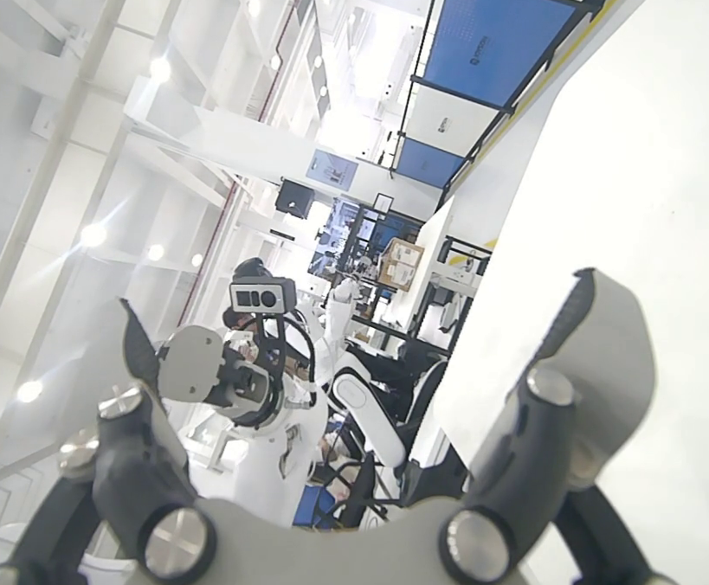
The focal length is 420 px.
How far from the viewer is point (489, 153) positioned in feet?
13.023

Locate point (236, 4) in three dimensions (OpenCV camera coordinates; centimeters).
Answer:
(-192.4, -478.0, 616.1)

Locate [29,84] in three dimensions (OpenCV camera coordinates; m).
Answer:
(-4.173, -2.688, 4.715)

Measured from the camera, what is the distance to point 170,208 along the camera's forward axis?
691.7 centimetres

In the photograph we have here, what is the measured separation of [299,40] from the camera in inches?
278.65

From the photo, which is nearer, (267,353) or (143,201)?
(267,353)

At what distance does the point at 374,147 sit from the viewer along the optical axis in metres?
6.710

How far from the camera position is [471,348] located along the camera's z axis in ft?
1.990

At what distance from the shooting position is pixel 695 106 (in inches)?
11.75

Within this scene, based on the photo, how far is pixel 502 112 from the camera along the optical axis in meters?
3.774

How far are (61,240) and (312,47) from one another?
549.6cm

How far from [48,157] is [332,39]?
4.896 meters

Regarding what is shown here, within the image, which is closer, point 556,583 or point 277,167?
point 556,583

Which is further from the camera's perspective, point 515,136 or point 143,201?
point 143,201

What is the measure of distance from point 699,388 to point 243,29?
8.116 m

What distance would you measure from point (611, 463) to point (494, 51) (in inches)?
142.74

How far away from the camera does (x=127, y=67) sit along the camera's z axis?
5146 mm

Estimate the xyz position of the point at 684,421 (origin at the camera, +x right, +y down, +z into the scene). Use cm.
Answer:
(17.5, 6.7, 21.6)

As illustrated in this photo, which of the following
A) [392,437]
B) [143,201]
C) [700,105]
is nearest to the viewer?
[700,105]

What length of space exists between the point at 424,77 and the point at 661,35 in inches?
147.74

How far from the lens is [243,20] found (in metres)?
6.486

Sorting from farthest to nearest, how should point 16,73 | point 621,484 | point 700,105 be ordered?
1. point 16,73
2. point 700,105
3. point 621,484

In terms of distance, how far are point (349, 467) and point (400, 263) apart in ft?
6.400
